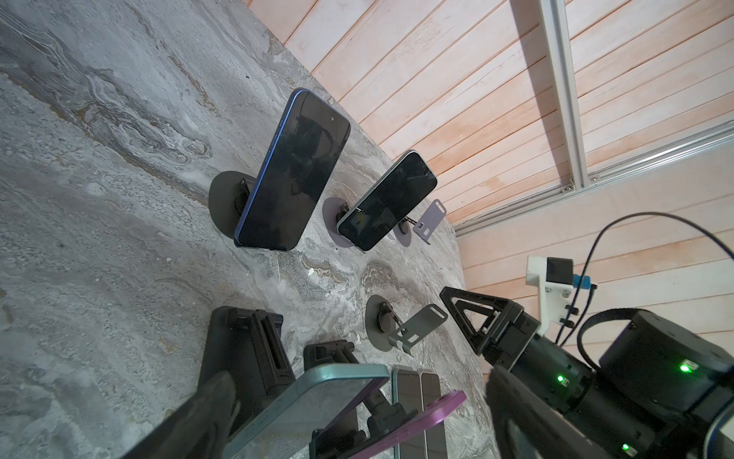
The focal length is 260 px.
- What left-right shift would put the TCP in line with the blue-edged phone near (294,170)?
- Left by 61 millimeters.
- Where does the purple-backed phone near (434,415) sit relative to the end effector, in its frame, along all three axes?
- Right by 56 millimeters, down by 114 millimeters, forward by 53 millimeters.
- Gripper needs to face the teal phone near (310,405). What's the shift across and up/down?
- Left by 29 millimeters, down by 58 millimeters.
- In the direction the gripper is pointing, how far off is the blue-edged phone near (294,170)?
- About 174 millimeters.
- How far is it, along the gripper's heading, from the fingertips to the teal phone near (310,405)?
- About 27 millimeters.
